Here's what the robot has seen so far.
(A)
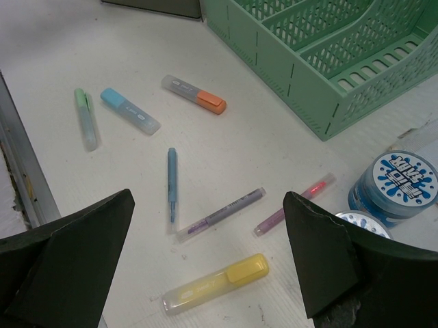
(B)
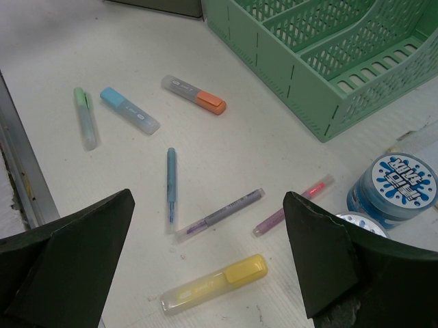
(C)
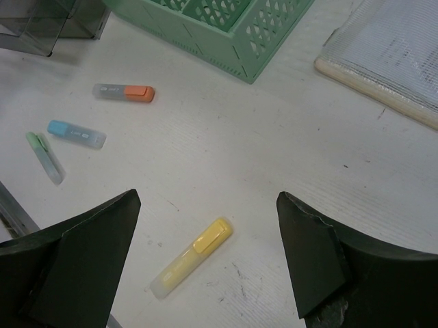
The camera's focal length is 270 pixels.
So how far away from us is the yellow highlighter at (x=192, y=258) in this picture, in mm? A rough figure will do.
302 mm
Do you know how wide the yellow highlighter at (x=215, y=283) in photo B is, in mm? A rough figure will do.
24 mm
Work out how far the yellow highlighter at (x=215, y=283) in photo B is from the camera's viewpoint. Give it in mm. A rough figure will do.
283 mm
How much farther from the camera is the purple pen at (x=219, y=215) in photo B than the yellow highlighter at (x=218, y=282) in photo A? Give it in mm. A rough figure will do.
43 mm
